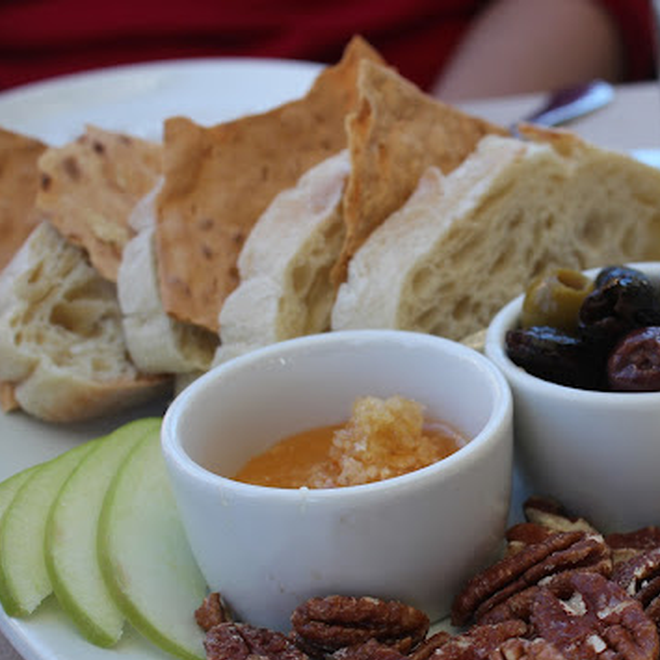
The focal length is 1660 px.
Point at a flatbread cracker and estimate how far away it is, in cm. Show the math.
Location: (238, 184)
Opposite edges: (160, 292), (357, 39)
Apparent span = √((357 - 160)² + (292 - 39)²) = 321 px
Actual span ≈ 8.5 cm
Distance from the camera = focal length · actual span / apparent span = 1660 · 8.5 / 321 = 44.0 cm
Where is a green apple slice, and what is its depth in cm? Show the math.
Location: (151, 554)
Opposite edges: (131, 452), (177, 657)
Apparent span = √((177 - 131)² + (657 - 452)²) = 210 px
Actual span ≈ 4.5 cm
Distance from the camera = focal length · actual span / apparent span = 1660 · 4.5 / 210 = 35.6 cm
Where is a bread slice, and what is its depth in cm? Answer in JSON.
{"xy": [515, 233], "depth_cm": 44.1}
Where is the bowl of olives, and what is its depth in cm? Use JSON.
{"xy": [653, 389], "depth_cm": 36.0}
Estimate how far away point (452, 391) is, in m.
0.378
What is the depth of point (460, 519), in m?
0.343
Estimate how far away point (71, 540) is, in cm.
34.9
